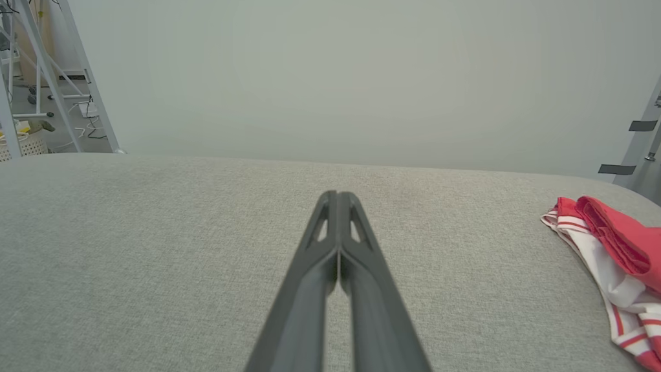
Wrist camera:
Of the surface at (46, 75) and the garment at pixel (658, 275), which one is farther from the camera?
the surface at (46, 75)
Of the surface at (44, 224) and the surface at (531, 96), is the latter farther from the camera? Yes or no?
yes
What distance separates the surface at (226, 350) from the camera? Answer in centimeters. Spell it out.
twenty-three centimetres
Estimate the distance that separates the surface at (226, 350) and the garment at pixel (658, 275). Answer in centimeters. Spell it out.
thirty-one centimetres
I'd like the distance from the camera to the surface at (614, 2). Answer in centimeters. Spell it out.
forty-eight centimetres
